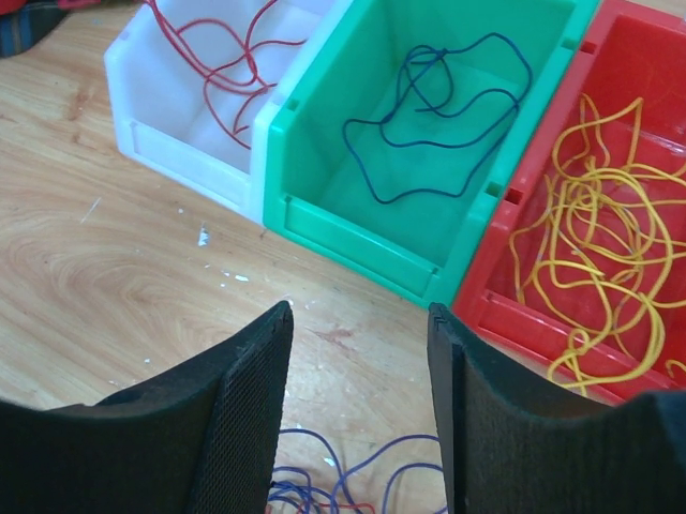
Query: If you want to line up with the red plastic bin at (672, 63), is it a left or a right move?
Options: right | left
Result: right
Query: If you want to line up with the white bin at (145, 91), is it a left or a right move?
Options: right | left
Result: left
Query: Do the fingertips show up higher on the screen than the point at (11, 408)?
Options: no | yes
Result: yes
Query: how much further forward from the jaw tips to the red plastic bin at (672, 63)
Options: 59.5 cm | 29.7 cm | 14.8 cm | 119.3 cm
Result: 14.8 cm
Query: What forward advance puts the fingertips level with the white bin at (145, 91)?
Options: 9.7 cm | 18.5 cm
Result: 18.5 cm
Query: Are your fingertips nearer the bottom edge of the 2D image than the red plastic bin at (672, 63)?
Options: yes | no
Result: yes
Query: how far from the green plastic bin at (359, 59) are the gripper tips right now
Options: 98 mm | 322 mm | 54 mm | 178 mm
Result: 178 mm
